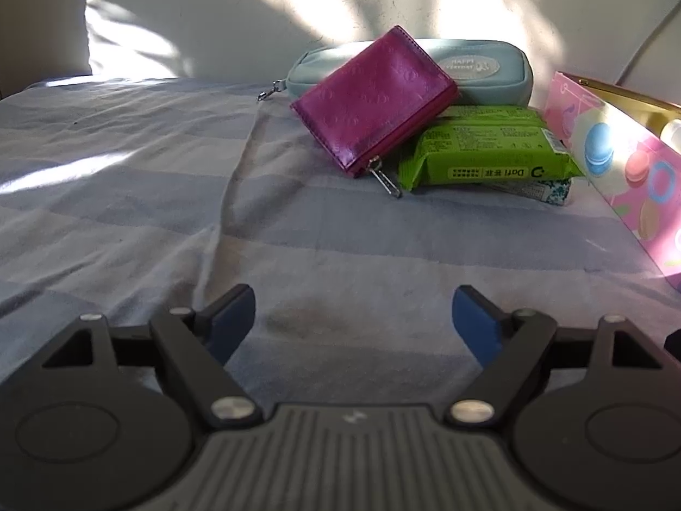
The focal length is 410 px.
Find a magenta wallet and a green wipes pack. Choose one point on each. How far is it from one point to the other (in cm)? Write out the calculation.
Magenta wallet: at (390, 89), depth ≈ 26.9 cm
Green wipes pack: at (475, 143), depth ≈ 25.7 cm
Difference in the image plane ≈ 6.7 cm
Depth difference = 26.9 - 25.7 = 1.2 cm
Distance = √(difference in the image plane² + depth difference²) = √(6.7² + 1.2²) = 6.8 cm
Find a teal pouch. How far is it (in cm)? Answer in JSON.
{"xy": [490, 72], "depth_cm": 31.5}
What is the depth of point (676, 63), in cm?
42.5
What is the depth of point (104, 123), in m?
0.318
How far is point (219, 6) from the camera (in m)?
0.418
